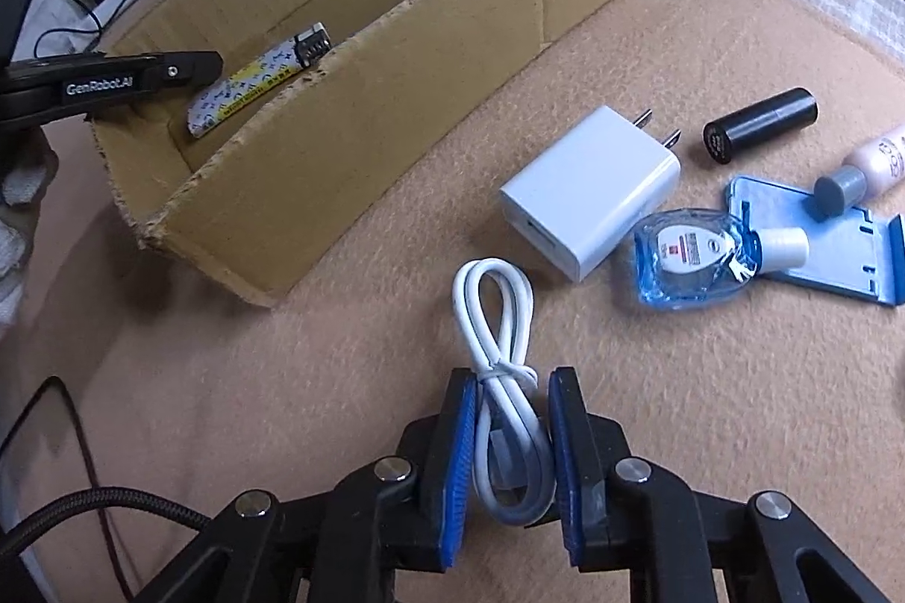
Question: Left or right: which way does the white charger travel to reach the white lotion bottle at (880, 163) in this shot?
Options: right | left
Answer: right

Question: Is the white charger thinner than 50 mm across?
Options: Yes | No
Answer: Yes

